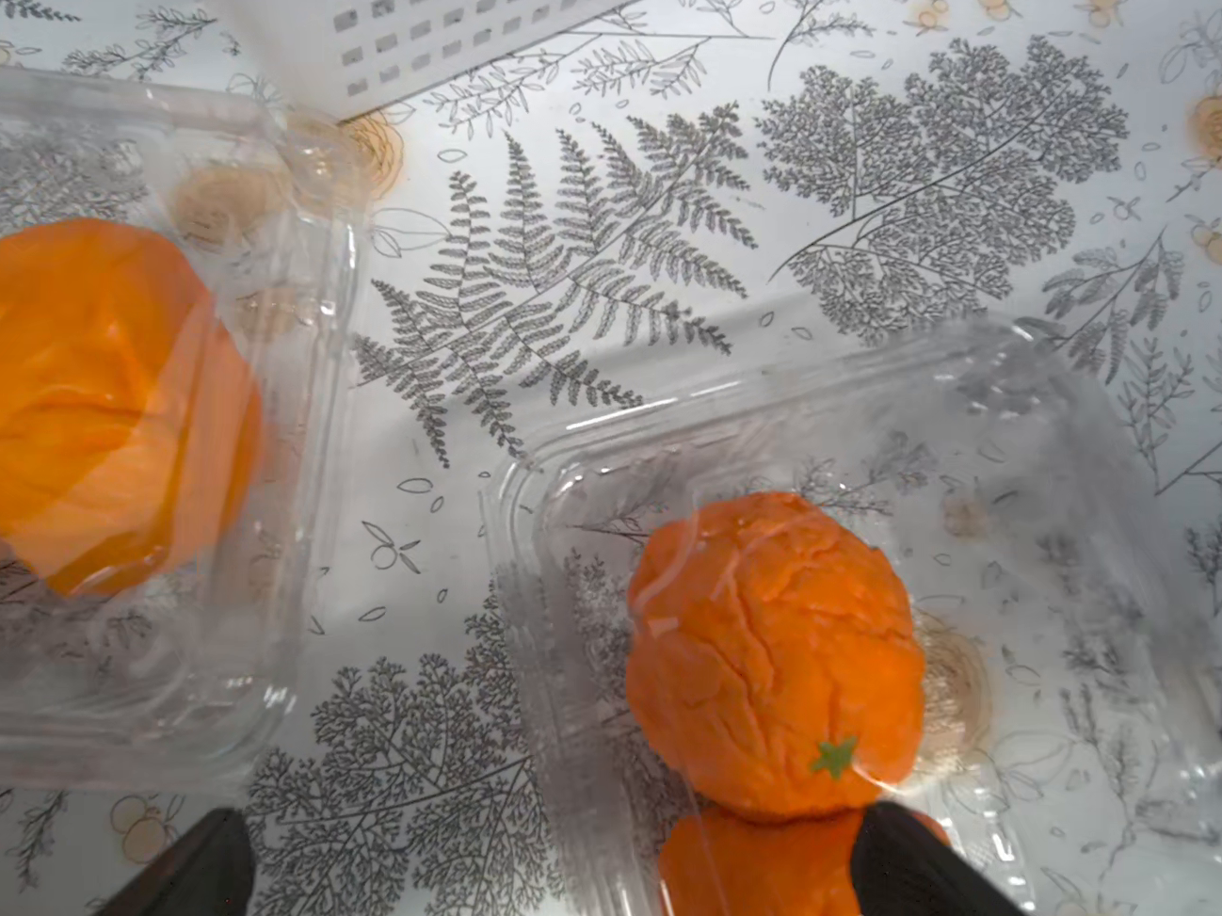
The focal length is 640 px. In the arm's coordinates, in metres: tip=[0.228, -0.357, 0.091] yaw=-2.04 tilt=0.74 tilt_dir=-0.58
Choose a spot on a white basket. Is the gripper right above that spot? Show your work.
White basket: at (369, 3)
Where the gripper would land: (517, 756)
Gap right in the picture ~ -0.041 m
Gap up in the picture ~ 0.172 m
Picture right, in the arm's axes = (cos(yaw), sin(yaw)) = (cos(-2.04), sin(-2.04)) = (-0.452, -0.892)
Picture up, in the arm's axes = (-sin(yaw), cos(yaw)) = (0.892, -0.452)
Move = gap right * picture right + gap up * picture up = -0.041 * (-0.452, -0.892) + 0.172 * (0.892, -0.452) = (0.172, -0.041) m
New position = tip + move = (0.228, -0.357) + (0.172, -0.041) = (0.400, -0.398) m
Distance to move = sqrt(0.172**2 + (-0.041)**2) = 0.177 m
Lined up (within 0.02 m)? 0.177 >= 0.02, so no
